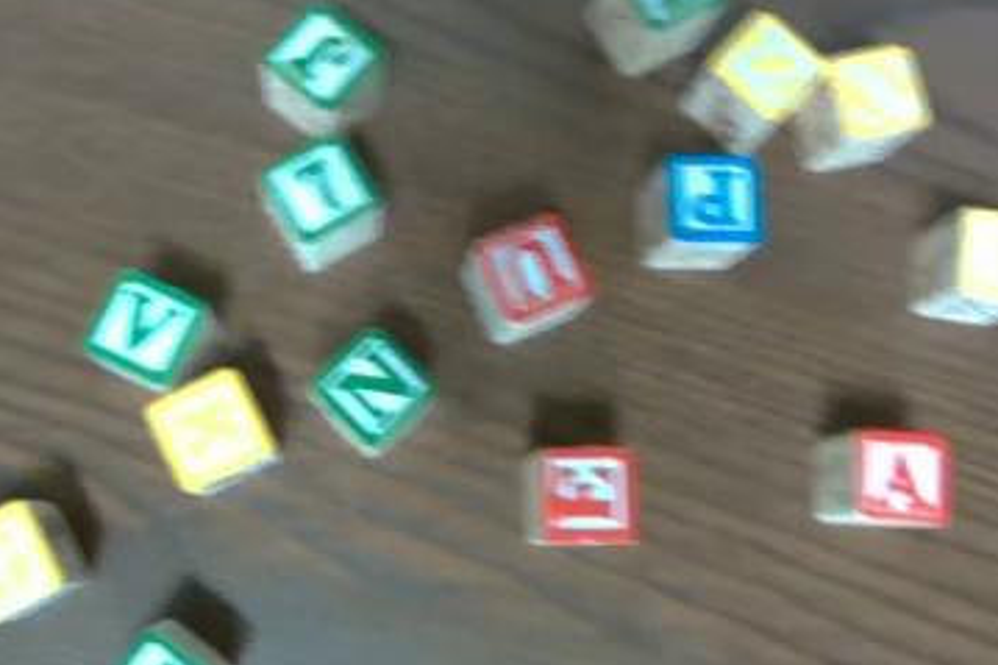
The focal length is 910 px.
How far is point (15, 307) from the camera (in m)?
0.315
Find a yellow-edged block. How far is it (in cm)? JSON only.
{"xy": [207, 421], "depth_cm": 28.2}
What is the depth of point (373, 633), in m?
0.307
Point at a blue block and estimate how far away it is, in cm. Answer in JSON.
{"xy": [713, 179], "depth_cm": 30.0}
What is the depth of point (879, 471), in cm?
29.1
